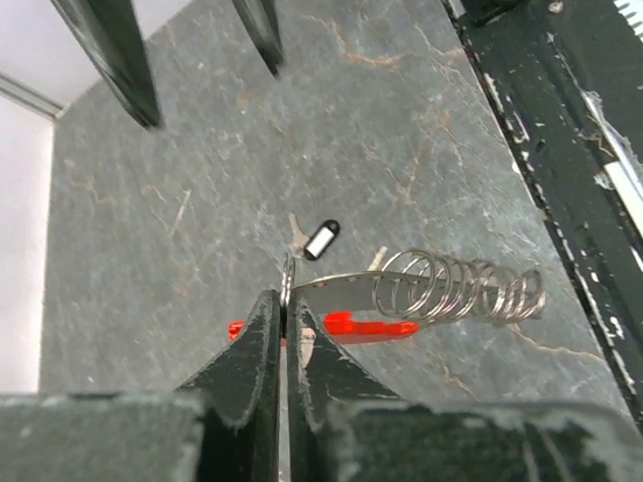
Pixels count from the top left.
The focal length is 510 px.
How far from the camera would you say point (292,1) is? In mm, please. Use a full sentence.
From where the picture was taken, point (292,1) is about 655mm away.
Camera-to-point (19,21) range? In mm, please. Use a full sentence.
The range from the camera to point (19,21) is 800mm.
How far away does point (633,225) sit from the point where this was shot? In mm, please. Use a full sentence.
From where the picture was taken, point (633,225) is about 373mm away.
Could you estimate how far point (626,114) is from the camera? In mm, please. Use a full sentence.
Point (626,114) appears at a camera distance of 396mm.
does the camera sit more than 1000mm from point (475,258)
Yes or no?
no
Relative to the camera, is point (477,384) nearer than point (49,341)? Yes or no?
yes
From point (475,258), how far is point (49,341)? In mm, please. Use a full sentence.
The straight-line distance between point (475,258) and point (49,341) is 628mm.
